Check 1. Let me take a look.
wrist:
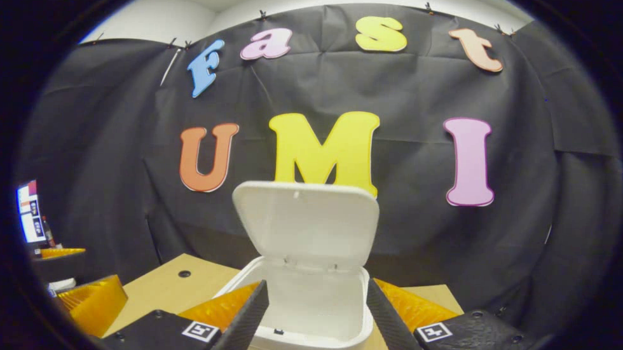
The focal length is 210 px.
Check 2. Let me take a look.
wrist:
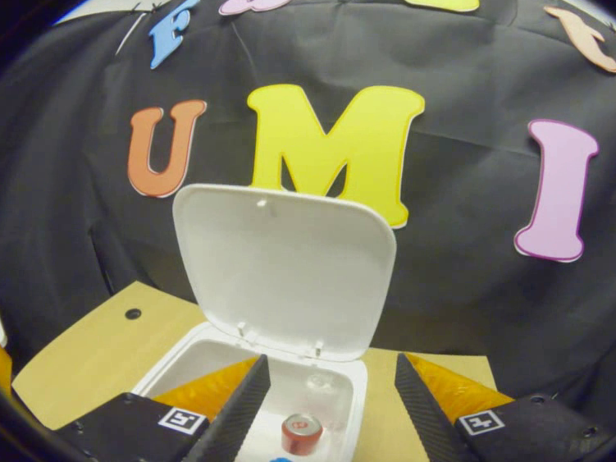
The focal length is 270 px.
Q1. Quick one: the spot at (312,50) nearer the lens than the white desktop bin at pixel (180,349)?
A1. no

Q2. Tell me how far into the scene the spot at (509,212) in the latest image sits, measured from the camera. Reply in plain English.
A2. 357 millimetres.

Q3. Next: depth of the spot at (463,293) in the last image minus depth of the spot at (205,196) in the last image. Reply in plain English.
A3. 238 millimetres behind.

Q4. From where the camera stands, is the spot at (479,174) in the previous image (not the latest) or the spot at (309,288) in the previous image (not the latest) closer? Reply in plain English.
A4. The spot at (309,288) in the previous image (not the latest), by the look of it.

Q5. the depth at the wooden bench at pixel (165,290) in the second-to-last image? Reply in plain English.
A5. Around 449 millimetres.

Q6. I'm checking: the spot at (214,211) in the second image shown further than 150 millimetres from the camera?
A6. yes

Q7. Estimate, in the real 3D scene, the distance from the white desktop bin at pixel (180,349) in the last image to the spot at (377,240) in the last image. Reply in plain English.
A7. They're about 243 millimetres apart.

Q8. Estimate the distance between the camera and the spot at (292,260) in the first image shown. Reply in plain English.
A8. The depth is 324 millimetres.

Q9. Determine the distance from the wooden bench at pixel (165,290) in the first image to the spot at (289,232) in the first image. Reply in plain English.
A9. Somewhere around 616 millimetres.

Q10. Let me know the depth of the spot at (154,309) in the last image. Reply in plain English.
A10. The spot at (154,309) in the last image sits about 651 millimetres away.

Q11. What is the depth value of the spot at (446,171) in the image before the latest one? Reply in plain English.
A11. Its depth is about 485 millimetres.

